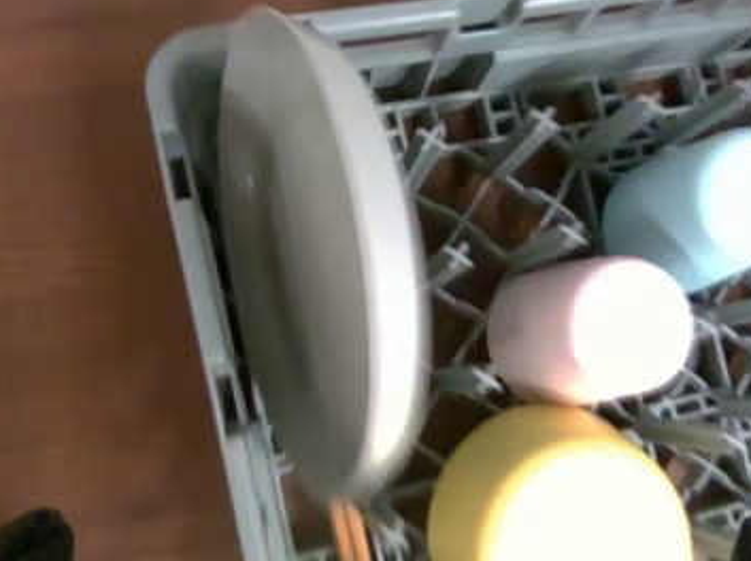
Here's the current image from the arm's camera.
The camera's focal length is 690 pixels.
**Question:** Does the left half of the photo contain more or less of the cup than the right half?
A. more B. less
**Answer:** B

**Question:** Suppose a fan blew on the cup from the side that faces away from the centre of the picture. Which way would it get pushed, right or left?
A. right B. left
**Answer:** B

